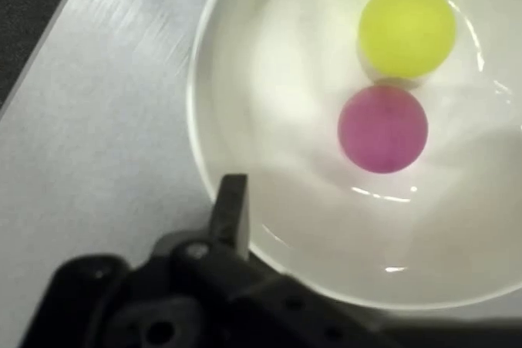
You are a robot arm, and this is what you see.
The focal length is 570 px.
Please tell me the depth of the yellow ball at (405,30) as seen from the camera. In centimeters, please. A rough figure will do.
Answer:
22 cm
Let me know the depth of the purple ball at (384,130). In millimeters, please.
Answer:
246 mm
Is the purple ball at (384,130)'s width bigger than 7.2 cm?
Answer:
no
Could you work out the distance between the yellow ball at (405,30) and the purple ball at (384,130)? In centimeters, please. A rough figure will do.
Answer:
5 cm
